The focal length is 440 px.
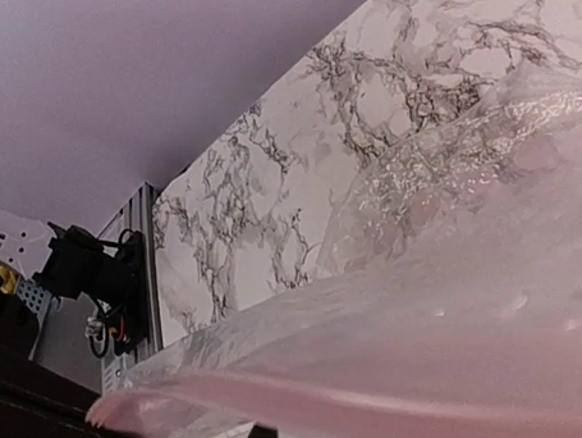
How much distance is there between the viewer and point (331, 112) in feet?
1.61

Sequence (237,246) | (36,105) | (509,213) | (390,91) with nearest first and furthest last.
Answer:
(509,213) → (390,91) → (237,246) → (36,105)

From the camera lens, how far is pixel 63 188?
0.71 meters

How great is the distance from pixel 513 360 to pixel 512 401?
2.6cm

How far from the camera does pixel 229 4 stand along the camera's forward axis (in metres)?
0.59

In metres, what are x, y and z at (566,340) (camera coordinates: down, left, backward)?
(0.073, -0.164, -0.222)

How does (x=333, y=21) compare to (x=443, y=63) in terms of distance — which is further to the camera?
(x=333, y=21)

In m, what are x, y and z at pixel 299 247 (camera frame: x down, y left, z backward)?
(0.027, -0.008, -0.416)

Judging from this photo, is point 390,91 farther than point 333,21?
No

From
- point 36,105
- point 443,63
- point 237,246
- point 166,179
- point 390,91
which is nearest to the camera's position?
point 443,63

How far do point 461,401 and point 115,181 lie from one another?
0.66m

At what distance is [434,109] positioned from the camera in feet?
1.27

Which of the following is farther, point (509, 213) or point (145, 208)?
point (145, 208)

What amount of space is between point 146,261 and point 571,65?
22.14 inches

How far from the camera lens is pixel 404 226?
1.141 ft

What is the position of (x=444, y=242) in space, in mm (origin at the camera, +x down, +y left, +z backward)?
(18, -114, -315)

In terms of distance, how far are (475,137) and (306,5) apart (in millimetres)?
408

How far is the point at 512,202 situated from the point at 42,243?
48.5 cm

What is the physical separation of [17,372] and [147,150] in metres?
0.68

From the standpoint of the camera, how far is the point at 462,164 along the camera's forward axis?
33.7cm

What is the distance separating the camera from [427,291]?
0.986 feet

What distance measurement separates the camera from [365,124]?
44.1 cm

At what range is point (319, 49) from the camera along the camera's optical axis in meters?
0.58
